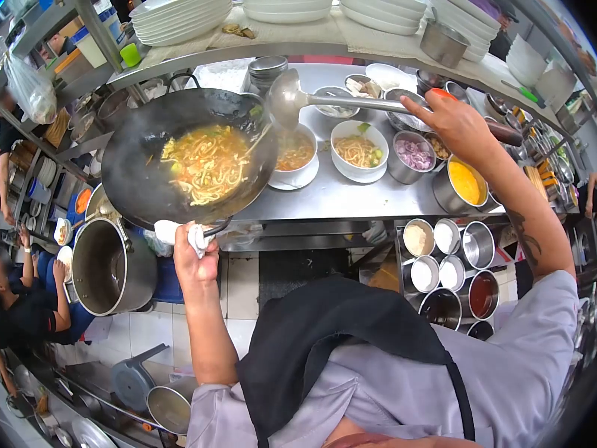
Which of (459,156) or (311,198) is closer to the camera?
(459,156)

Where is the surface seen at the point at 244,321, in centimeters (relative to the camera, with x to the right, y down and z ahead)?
(-32.5, 60.2, 131.2)

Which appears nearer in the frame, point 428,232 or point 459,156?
point 459,156

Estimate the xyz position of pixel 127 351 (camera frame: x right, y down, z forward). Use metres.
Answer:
(-1.276, 0.991, 1.187)

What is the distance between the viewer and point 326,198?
72.0cm

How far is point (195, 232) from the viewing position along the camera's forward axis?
1.136 feet

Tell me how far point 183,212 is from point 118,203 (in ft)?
0.52

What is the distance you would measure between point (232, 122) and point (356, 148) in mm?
387

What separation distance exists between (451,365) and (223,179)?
22.30 inches

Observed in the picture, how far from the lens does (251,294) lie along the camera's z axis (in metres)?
1.38

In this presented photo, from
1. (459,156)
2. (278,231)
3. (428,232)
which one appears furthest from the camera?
(278,231)

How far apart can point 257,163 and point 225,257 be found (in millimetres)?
1016

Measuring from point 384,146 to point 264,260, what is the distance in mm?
1011

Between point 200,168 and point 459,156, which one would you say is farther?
point 200,168

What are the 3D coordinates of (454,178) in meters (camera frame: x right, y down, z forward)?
(0.547, -0.153, 0.660)

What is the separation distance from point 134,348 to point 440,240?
2.00 metres

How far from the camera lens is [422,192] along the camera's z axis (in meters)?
0.74

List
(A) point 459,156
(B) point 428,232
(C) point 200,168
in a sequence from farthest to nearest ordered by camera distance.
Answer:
(B) point 428,232, (C) point 200,168, (A) point 459,156

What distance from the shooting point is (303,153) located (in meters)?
0.67

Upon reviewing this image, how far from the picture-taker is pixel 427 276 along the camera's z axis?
0.68 metres

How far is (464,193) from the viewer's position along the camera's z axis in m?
0.64

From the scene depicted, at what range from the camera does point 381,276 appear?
1.00 metres

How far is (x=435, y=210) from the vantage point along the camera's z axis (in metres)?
0.72
